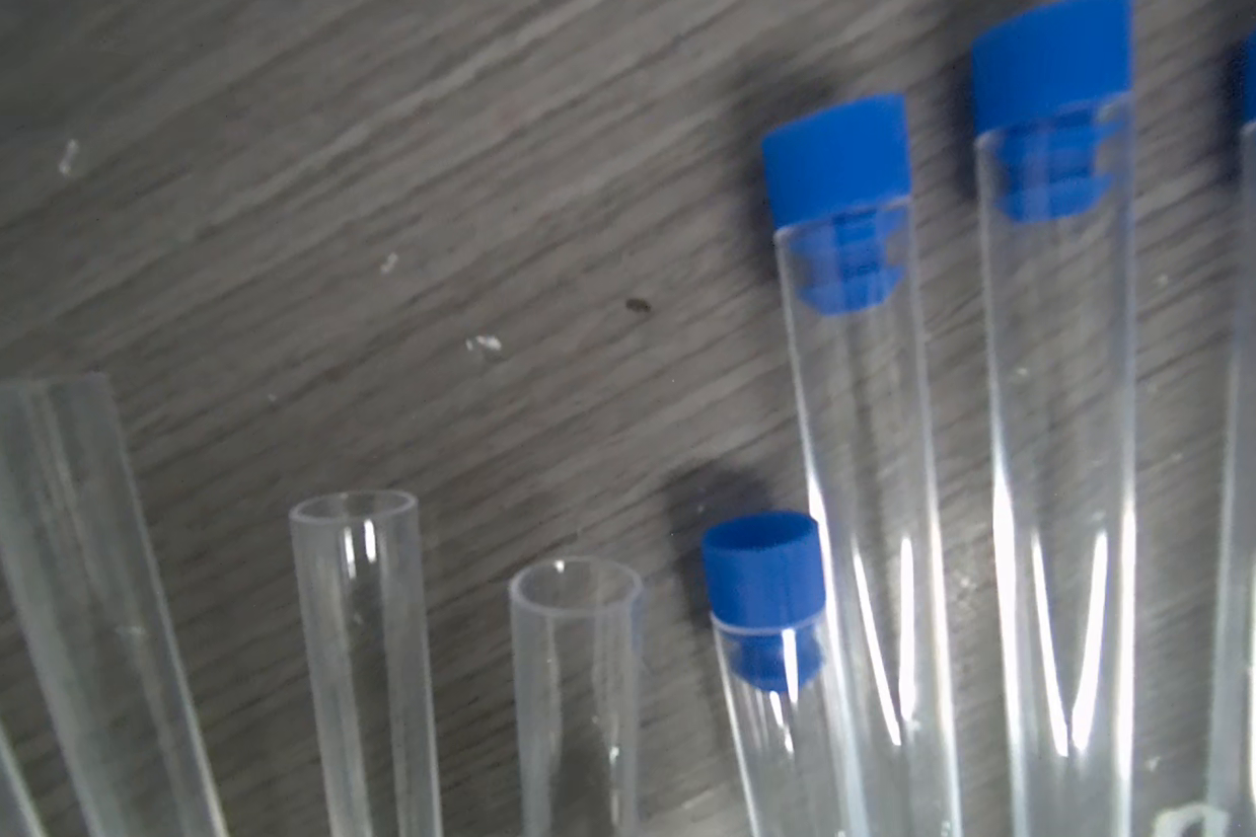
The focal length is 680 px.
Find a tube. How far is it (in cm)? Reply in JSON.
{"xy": [41, 434], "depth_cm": 8.8}
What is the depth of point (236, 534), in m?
0.093
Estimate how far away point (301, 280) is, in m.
0.086
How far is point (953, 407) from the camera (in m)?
0.094
